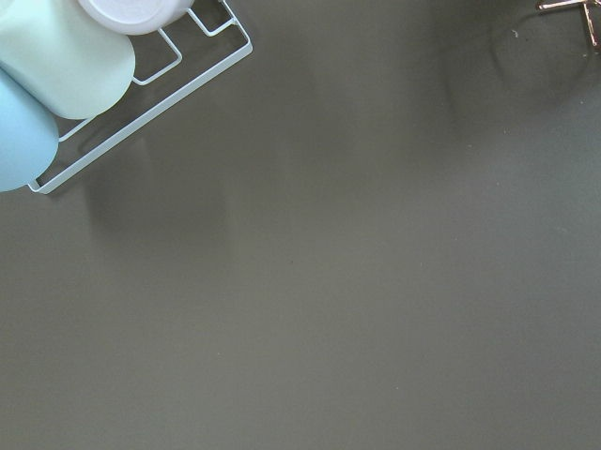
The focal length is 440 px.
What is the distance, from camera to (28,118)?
0.923 feet

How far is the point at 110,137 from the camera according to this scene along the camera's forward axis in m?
0.37

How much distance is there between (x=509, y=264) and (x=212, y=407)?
27.2cm

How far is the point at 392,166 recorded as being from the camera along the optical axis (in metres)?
0.36

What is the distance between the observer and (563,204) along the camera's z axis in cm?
35.5

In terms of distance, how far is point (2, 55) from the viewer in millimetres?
250

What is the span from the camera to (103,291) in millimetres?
376

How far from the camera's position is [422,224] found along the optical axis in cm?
36.2

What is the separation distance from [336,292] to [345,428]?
4.37 inches

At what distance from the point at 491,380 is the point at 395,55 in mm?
280

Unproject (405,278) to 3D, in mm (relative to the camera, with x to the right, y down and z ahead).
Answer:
(86, 42, 360)

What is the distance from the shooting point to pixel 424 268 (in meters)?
0.36

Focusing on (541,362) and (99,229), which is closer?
(541,362)

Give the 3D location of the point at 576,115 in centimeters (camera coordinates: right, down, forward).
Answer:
(22.6, -9.2, 35.8)

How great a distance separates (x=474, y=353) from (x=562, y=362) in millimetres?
70

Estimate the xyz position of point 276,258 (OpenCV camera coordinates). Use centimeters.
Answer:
(-2.1, 2.6, 36.8)

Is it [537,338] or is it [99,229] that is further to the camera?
[99,229]

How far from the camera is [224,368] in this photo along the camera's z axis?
36.6cm

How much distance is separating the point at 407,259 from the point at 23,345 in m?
0.34

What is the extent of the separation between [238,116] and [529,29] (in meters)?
0.25
